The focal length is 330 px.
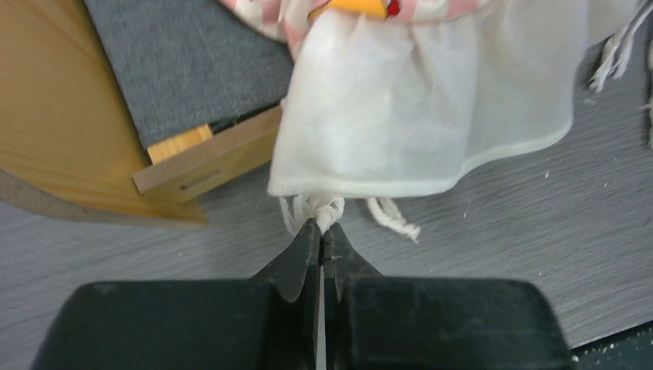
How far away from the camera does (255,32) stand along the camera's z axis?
0.192 m

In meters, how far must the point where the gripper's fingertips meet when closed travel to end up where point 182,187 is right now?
0.075

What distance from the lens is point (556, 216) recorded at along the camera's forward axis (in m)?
0.261

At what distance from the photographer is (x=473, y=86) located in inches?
6.08

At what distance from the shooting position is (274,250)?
24.3 centimetres

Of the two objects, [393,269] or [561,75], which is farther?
[393,269]

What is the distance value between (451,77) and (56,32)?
0.567ft

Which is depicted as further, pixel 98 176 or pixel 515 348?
pixel 98 176

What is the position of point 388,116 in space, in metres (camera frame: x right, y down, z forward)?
(0.027, -0.031, 0.146)

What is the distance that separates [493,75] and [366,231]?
0.134 metres

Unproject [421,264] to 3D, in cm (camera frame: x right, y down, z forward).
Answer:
(7.1, 5.7, 24.8)

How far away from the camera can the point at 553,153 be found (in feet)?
0.880

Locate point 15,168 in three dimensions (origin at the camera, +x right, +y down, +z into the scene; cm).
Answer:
(-7.8, -0.5, 8.3)

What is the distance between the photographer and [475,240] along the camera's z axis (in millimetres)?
254

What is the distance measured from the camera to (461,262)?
251 mm

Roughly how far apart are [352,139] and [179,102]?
96 millimetres

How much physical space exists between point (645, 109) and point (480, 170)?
15.8 centimetres

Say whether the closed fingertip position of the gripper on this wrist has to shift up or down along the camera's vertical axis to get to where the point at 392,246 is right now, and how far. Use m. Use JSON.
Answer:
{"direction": "down", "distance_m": 0.026}

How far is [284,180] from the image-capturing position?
13.8cm

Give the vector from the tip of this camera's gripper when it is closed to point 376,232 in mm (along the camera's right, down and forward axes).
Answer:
(41, 16, 100)

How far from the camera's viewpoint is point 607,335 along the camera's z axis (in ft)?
0.817

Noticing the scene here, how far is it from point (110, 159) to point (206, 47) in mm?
86

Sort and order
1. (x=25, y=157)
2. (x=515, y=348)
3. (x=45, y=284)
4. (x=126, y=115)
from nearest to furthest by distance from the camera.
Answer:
(x=515, y=348) → (x=25, y=157) → (x=126, y=115) → (x=45, y=284)

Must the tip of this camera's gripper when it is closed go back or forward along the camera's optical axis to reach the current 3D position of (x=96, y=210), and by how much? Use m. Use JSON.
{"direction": "back", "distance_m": 0.039}

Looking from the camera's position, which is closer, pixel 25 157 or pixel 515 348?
pixel 515 348

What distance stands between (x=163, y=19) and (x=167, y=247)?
149 millimetres

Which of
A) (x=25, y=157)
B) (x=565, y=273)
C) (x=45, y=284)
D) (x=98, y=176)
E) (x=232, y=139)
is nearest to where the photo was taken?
(x=25, y=157)
